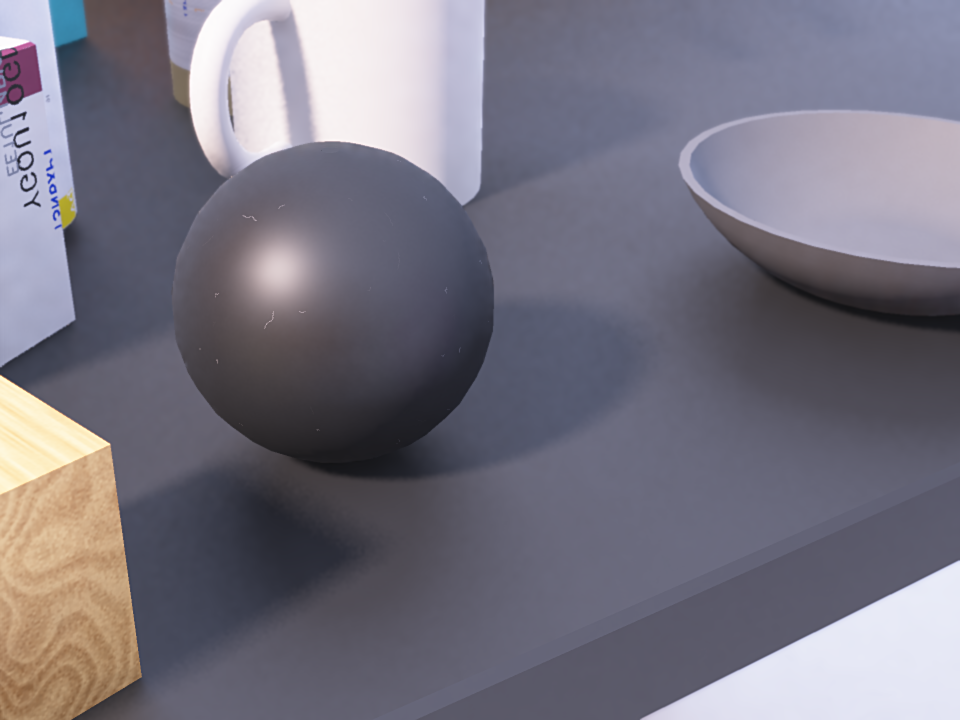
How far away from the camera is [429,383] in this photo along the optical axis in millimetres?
250

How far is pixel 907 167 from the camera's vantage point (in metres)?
0.406

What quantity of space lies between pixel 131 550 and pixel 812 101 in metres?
0.364

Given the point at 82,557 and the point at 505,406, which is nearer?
the point at 82,557

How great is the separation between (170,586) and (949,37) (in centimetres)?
50.8

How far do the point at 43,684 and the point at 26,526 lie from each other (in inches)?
1.15

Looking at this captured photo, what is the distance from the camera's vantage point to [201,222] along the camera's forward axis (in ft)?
0.832

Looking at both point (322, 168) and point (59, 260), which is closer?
point (322, 168)

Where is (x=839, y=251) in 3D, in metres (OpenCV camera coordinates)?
(0.087, -0.026, 0.313)

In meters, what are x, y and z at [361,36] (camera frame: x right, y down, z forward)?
(-0.034, -0.092, 0.366)

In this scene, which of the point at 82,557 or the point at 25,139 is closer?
the point at 82,557

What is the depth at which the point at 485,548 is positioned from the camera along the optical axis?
9.92 inches

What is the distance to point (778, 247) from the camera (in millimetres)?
325

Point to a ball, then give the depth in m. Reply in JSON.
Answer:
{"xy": [333, 302], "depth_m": 0.237}

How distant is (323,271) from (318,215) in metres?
0.011

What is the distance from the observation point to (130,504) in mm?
262

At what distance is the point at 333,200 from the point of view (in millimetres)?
242

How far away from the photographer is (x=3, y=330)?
12.16 inches
